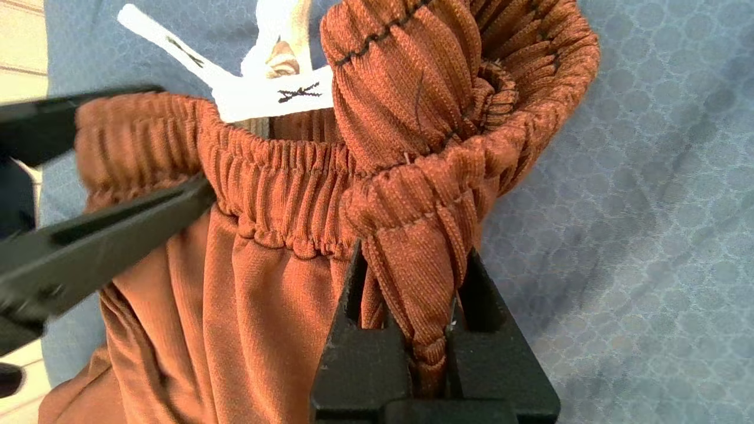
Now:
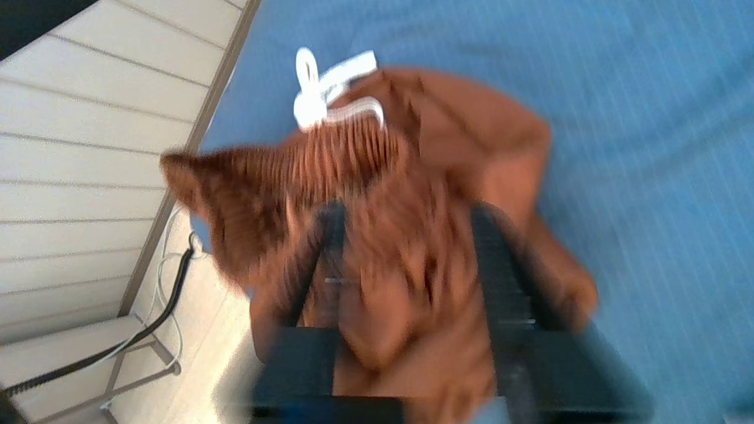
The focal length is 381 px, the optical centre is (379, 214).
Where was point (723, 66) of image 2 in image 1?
[626, 160]
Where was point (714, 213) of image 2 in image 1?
[689, 406]
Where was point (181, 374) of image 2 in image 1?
out of view
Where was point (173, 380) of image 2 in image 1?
out of view
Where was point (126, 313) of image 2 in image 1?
out of view
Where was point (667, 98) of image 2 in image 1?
[555, 222]
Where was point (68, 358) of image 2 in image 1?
out of view
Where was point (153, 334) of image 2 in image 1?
out of view
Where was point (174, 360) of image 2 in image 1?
out of view
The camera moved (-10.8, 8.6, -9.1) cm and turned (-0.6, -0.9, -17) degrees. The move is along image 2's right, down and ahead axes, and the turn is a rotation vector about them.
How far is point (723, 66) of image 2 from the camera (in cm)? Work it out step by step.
Match in image 1: (626, 160)
Lens distortion: small
With the camera's turn undone = (626, 160) rotated by (0.6, 0.9, 17) degrees = (640, 232)
Parallax in y = 232 - 66 = 166 px
Pixels from centre = 232 - 214 = 18 px
Depth = (focal length · move down - pixels from centre · move ahead) / parallax = (381 · 8.6 - 18 · (-9.1)) / 166 = (3276.6 - (-163.8)) / 166 = 3440.4 / 166 = 20.7 cm
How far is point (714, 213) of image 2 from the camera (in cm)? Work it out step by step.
Match in image 1: (689, 406)
Lens distortion: small
With the camera's turn undone = (689, 406) rotated by (0.6, 0.9, 17) degrees = (627, 487)
Parallax in y = 487 - 213 = 274 px
Pixels from centre = 487 - 214 = 273 px
Depth = (focal length · move down - pixels from centre · move ahead) / parallax = (381 · 8.6 - 273 · (-9.1)) / 274 = (3276.6 - (-2484.3)) / 274 = 5760.9 / 274 = 21.0 cm
